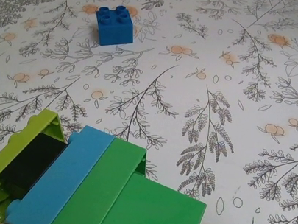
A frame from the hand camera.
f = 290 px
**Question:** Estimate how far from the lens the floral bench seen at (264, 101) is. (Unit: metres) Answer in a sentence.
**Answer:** It's roughly 0.228 meters from the lens.

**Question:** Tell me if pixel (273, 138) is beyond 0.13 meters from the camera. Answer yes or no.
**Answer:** yes

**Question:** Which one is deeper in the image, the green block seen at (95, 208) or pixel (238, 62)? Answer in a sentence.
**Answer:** Pixel (238, 62) is more distant.

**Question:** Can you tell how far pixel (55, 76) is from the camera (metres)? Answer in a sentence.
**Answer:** It's 0.240 meters away.

